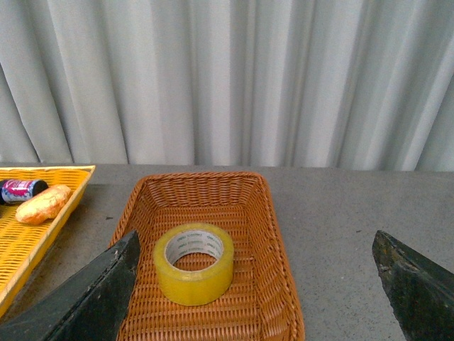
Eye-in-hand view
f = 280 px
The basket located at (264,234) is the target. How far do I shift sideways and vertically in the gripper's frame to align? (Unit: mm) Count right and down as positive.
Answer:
47, 225
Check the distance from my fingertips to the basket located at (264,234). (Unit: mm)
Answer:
340
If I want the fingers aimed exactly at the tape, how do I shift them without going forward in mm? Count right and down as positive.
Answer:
-49, 208
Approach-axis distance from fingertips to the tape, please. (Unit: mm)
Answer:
161
